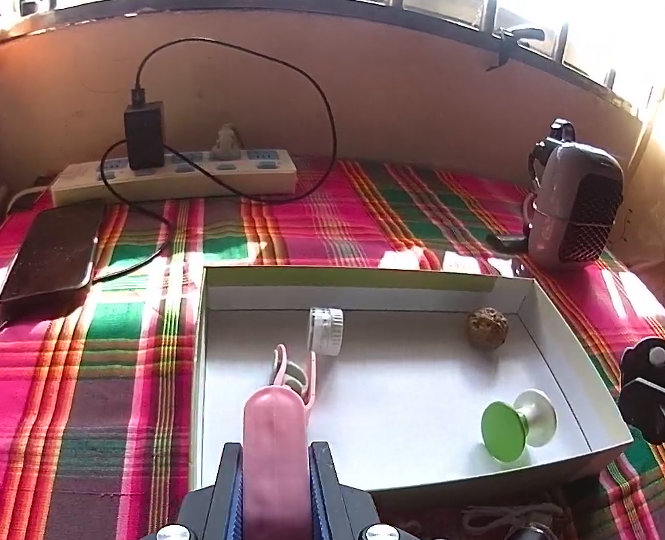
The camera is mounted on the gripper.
est. distance the surface at (291, 447) to the surface at (567, 216) ... 35.5 cm
sensor-to-surface at (608, 255) distance ... 48.2 cm
Euclidean distance the surface at (513, 394) to the surface at (524, 255) ... 21.2 cm
the surface at (513, 394) z-depth ... 24.0 cm
camera-to-surface at (259, 408) distance ... 10.6 cm
the surface at (567, 216) distance from lens ... 34.7 cm
additional distance the surface at (508, 199) beyond the surface at (524, 255) ... 13.3 cm
